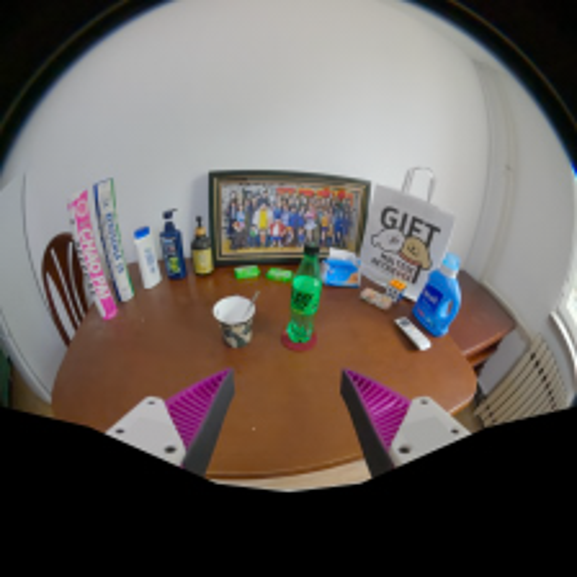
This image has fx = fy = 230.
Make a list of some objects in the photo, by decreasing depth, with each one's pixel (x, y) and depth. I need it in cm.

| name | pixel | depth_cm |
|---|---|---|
| framed group photo | [256, 217] | 78.5 |
| green small box | [251, 271] | 77.7 |
| green small box | [282, 274] | 77.4 |
| blue tissue pack | [336, 271] | 75.3 |
| white gift bag | [405, 238] | 67.5 |
| white shampoo bottle | [150, 274] | 66.0 |
| dark blue pump bottle | [171, 240] | 64.5 |
| white remote control | [405, 325] | 59.6 |
| blue detergent bottle | [439, 300] | 55.6 |
| paper cup | [235, 315] | 53.4 |
| green plastic bottle | [307, 282] | 43.8 |

